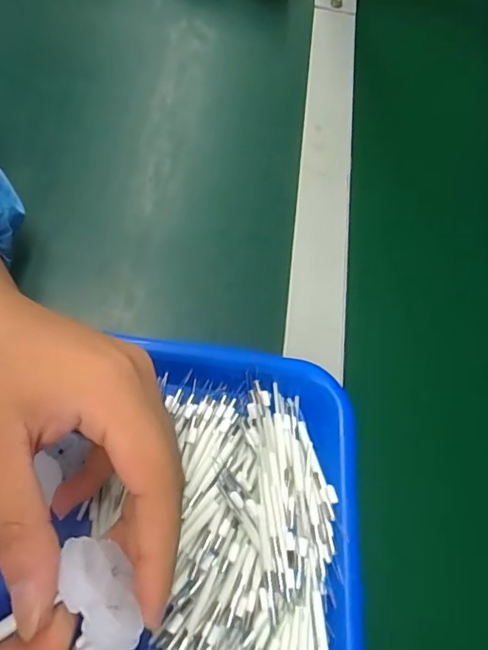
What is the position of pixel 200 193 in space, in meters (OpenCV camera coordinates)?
(-0.034, -0.100, 0.355)

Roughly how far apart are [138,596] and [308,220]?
272 mm

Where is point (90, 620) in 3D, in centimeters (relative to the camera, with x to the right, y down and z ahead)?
(-5.0, 9.3, 15.8)

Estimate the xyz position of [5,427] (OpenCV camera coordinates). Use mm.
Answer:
(-89, 37, 173)

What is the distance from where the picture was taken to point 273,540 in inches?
10.11

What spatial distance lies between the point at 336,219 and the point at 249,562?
233mm

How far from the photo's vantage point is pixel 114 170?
34.7cm

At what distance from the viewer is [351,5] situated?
452mm

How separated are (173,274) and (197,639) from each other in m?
0.211

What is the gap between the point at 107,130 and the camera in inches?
13.94

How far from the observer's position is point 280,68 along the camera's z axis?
1.308 ft

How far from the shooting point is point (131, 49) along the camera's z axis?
0.390 metres

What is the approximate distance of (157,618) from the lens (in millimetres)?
178

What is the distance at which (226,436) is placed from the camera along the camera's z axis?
0.902 feet

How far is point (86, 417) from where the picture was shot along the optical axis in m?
0.175

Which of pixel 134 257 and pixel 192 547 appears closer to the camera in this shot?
pixel 192 547

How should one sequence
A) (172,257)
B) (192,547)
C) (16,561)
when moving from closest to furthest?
(16,561), (192,547), (172,257)

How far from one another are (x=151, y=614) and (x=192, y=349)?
136mm

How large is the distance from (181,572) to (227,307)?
0.547 ft

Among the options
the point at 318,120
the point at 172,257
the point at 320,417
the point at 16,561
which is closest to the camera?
the point at 16,561

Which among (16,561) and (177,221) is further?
(177,221)

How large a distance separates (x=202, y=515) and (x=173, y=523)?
0.285 ft

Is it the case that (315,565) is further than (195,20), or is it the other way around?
(195,20)
